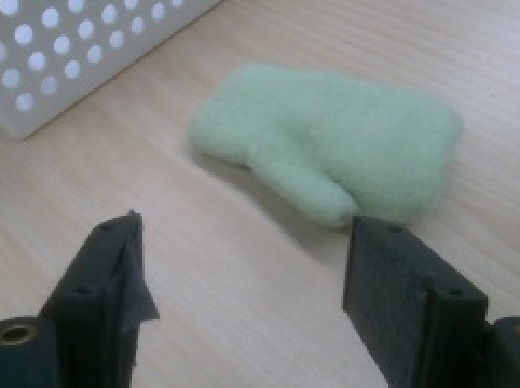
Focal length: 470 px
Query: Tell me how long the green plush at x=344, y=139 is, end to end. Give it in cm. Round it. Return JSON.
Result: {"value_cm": 12}
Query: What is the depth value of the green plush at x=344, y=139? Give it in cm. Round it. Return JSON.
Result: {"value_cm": 21}
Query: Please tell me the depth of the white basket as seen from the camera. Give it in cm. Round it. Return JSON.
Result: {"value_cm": 21}
